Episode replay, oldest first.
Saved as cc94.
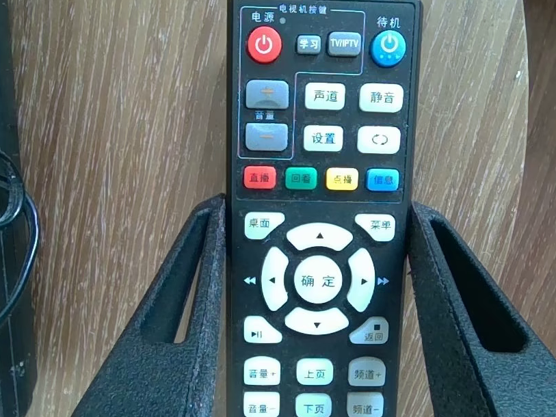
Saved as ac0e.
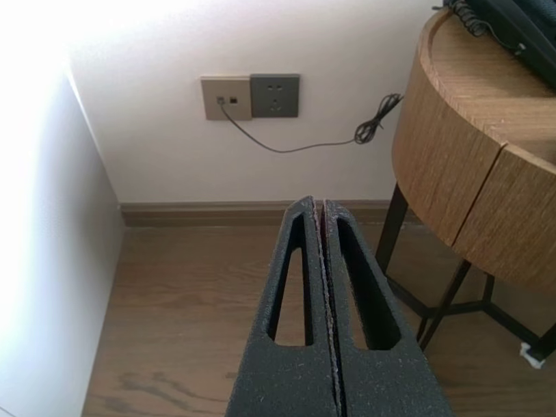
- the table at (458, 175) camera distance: 44.7 centimetres.
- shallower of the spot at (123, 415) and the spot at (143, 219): The spot at (123, 415).
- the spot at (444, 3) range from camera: 56.5 centimetres.
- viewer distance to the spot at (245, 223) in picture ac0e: 107.6 centimetres.
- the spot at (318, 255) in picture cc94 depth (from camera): 11.4 centimetres.
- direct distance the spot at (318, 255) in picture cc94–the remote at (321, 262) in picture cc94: 0.2 centimetres.
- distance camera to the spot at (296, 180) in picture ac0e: 99.0 centimetres.
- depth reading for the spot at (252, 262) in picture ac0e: 100.7 centimetres.
